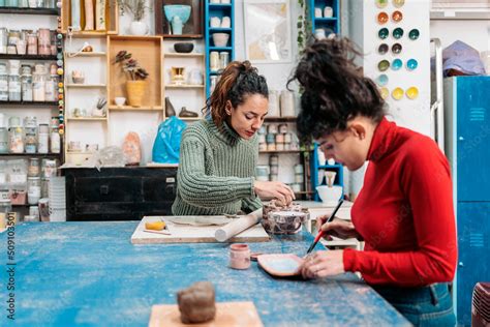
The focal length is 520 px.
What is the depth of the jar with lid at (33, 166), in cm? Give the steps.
Endpoints: (34, 157), (34, 176)
Physical size: about 18.0 cm
Size in the image = 176 - 157 = 19 px
Distance = focal length * physical size / size in the image = 520 * 18.0 / 19 = 492.6 cm
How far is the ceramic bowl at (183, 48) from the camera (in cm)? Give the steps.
Endpoints: (173, 47), (194, 47)
Physical size: about 19.6 cm
Size in the image = 194 - 173 = 21 px
Distance = focal length * physical size / size in the image = 520 * 19.6 / 21 = 485.3 cm
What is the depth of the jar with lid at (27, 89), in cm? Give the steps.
Endpoints: (26, 75), (27, 101)
Physical size: about 24.3 cm
Size in the image = sqrt((27 - 26)^2 + (101 - 75)^2) = 26 px
Distance = focal length * physical size / size in the image = 520 * 24.3 / 26 = 486.0 cm
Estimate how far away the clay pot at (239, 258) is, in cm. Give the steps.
Endpoints: (239, 243), (239, 269)
Physical size: about 8.9 cm
Size in the image = 269 - 243 = 26 px
Distance = focal length * physical size / size in the image = 520 * 8.9 / 26 = 178.0 cm
